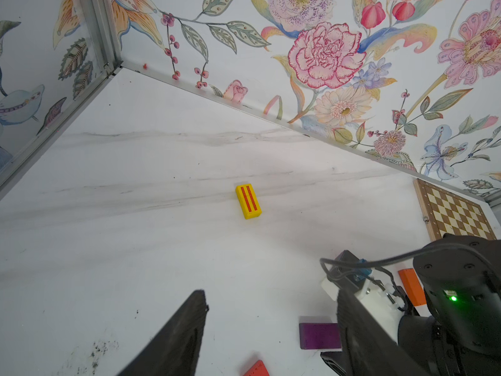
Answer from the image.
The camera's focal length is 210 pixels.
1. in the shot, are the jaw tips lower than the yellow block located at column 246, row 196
yes
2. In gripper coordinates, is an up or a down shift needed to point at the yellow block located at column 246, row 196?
down
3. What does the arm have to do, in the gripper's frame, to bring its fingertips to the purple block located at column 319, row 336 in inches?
right 2.6 inches, down 8.8 inches and forward 4.3 inches
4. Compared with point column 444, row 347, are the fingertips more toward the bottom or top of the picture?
top
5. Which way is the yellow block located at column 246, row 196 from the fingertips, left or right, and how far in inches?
left 1.8 inches
